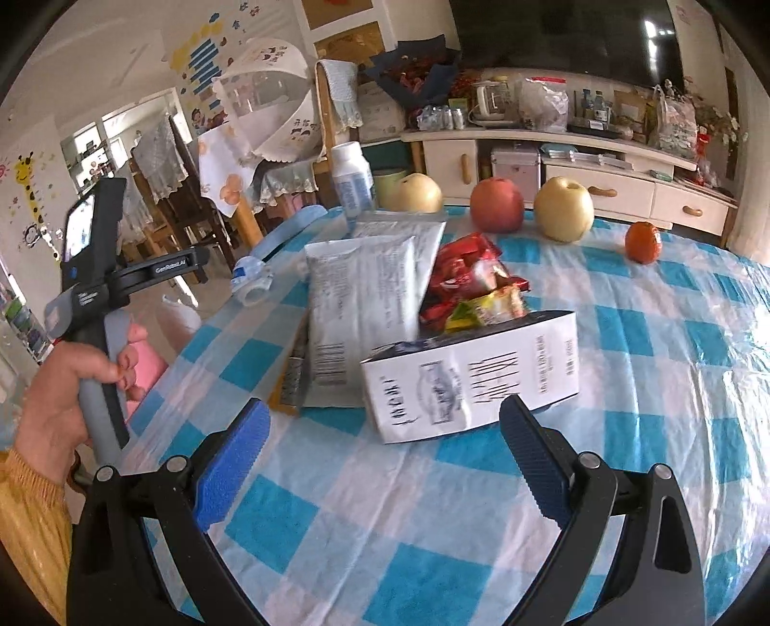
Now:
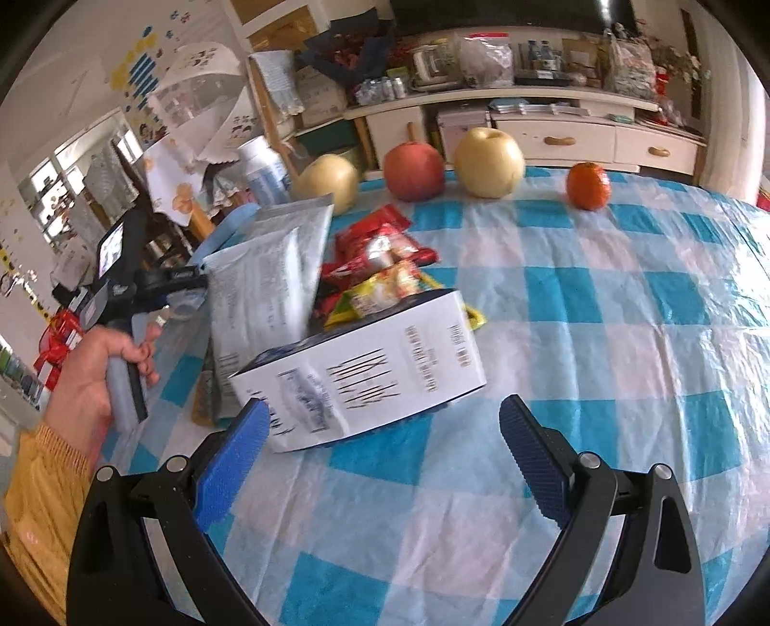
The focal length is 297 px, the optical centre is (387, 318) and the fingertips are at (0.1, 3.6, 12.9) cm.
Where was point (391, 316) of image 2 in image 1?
[528, 325]
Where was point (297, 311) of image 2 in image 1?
[411, 313]
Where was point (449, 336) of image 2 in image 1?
[564, 348]
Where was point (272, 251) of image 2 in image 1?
[390, 252]
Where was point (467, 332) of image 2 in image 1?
[575, 347]
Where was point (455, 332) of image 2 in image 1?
[569, 346]
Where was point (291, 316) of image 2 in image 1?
[408, 316]
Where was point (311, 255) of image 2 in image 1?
[424, 264]
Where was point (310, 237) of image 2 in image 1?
[423, 247]
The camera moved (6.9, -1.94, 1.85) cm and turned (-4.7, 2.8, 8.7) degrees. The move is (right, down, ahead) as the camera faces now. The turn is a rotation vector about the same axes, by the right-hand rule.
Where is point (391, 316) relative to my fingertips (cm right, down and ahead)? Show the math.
Same point in image 1: (528, 325)
Lens distortion: too large to triangulate
Estimated depth: about 14.0 cm
Right of the camera = (x - centre x) * depth / focal length = (391 - 387) * 14.0 / 297 = 0.2 cm
Down from the camera = (y - centre y) * depth / focal length = (316 - 318) * 14.0 / 297 = -0.1 cm
From the fingertips = (right, down, depth) - fingertips = (0.2, -0.1, 14.0) - (0.1, 3.6, 12.9) = (0.1, -3.7, 1.1) cm
Between the fingers? no
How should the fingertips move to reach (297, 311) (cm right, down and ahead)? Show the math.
Same point in image 1: (411, 313)
Lens distortion: small
With the camera's turn undone = (411, 313) rotated by (4.7, -2.8, -8.7) degrees = (394, 286)
Disparity in x = 394 - 297 = 97 px
Pixels from centre = 394 - 387 = 7 px
Depth = (focal length * move right - pixels from centre * move ahead) / disparity = (297 * 6.9 - 7 * 1.85) / 97 = (2049.3 - 12.95) / 97 = 2036.35 / 97 = 21.0 cm
Right of the camera = (x - centre x) * depth / focal length = (297 - 387) * 21.0 / 297 = -6.4 cm
Down from the camera = (y - centre y) * depth / focal length = (311 - 318) * 21.0 / 297 = -0.5 cm
From the fingertips = (right, down, depth) - fingertips = (-6.4, -0.5, 21.0) - (0.1, 3.6, 12.9) = (-6.5, -4.1, 8.1) cm
Between the fingers? no
